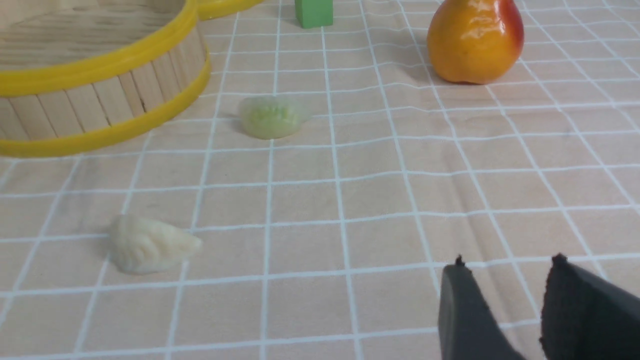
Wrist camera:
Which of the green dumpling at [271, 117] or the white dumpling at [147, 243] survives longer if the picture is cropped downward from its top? the white dumpling
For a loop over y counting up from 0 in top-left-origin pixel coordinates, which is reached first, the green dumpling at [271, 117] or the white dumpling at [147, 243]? the green dumpling
